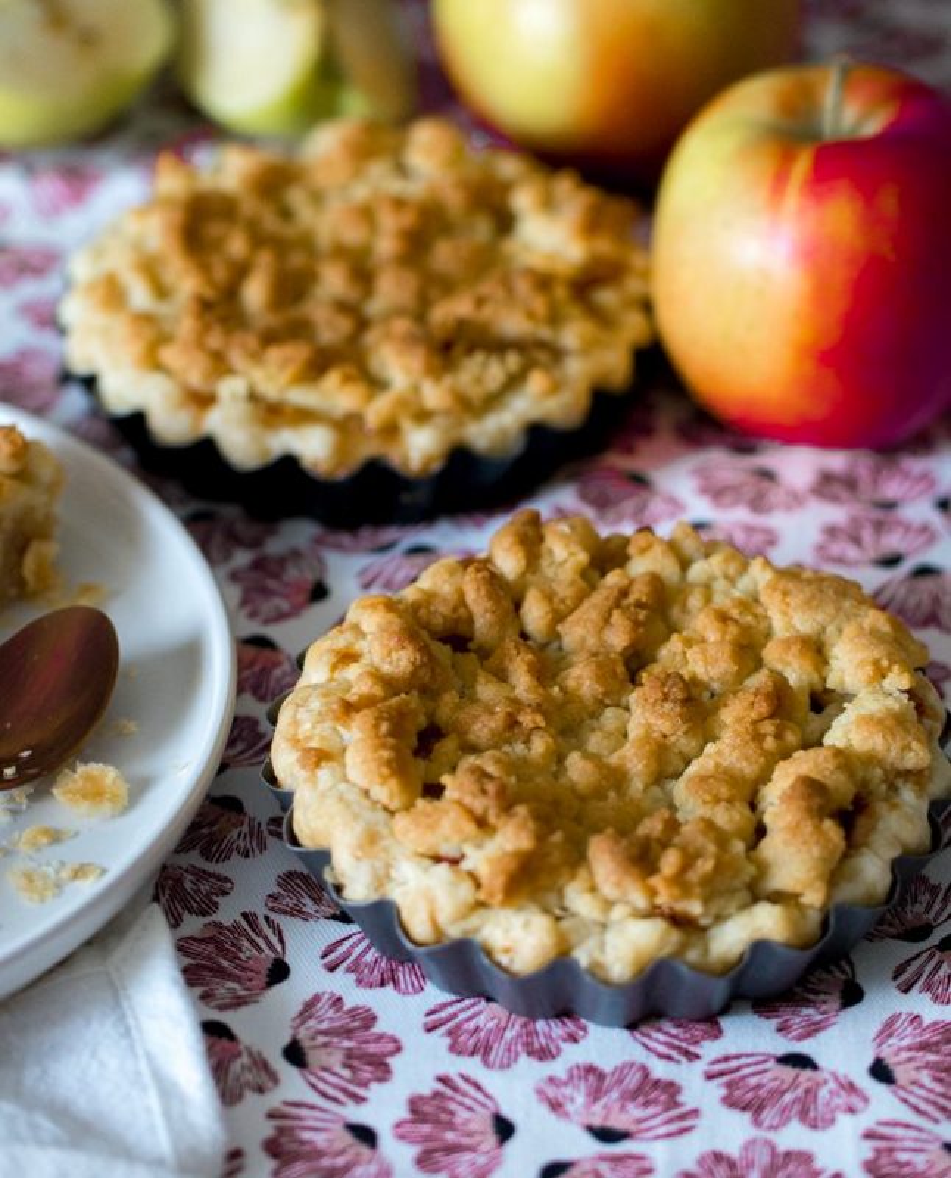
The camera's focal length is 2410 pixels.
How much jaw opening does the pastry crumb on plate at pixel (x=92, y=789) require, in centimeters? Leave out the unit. 1.2
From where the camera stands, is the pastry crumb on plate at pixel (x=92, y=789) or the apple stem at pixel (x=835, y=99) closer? pastry crumb on plate
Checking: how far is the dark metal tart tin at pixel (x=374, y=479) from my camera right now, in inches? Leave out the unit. 18.0
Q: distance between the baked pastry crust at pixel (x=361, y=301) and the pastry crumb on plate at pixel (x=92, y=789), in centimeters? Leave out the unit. 13.0
